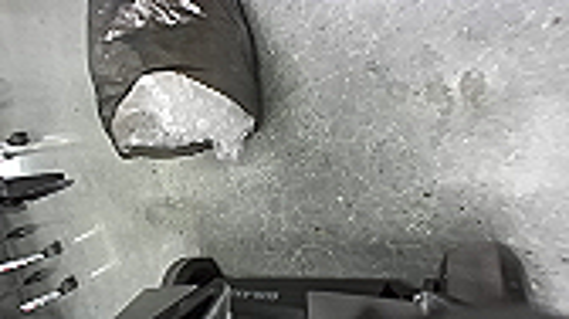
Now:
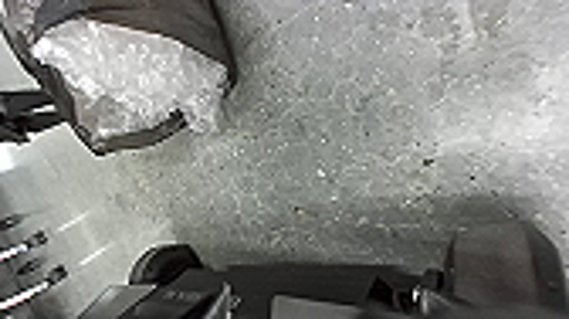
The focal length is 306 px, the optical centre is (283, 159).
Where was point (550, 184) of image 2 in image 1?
[519, 216]
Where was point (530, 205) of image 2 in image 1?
[503, 230]
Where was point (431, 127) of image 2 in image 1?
[431, 168]
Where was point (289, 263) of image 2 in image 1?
[307, 275]
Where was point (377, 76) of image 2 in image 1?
[390, 126]
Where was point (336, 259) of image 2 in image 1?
[349, 272]
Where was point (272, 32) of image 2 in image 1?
[309, 86]
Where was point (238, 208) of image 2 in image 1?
[264, 226]
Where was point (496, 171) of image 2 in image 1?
[479, 204]
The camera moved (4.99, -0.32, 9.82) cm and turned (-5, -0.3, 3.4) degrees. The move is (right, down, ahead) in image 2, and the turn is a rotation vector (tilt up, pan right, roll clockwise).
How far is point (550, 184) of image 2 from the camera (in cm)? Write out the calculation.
Match in image 1: (519, 216)
Lens distortion: small
Without the rotation = (519, 216) rotated by (5, 0.3, -3.4) degrees = (521, 175)
Parallax in x = 521 - 550 = -29 px
Pixels from centre = 521 - 283 = 238 px
Depth = (focal length · move right - pixels from centre · move ahead) / parallax = (306 · 4.99 - 238 · 9.82) / (-29) = (1526.94 - 2337.16) / (-29) = -810.22 / (-29) = 27.9 cm
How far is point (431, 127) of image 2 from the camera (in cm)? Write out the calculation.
Match in image 1: (431, 168)
Lens distortion: small
Without the rotation = (431, 168) rotated by (5, 0.3, -3.4) degrees = (433, 132)
Parallax in y = 132 - 127 = 5 px, too small to triangulate
Depth ≈ 31.7 cm
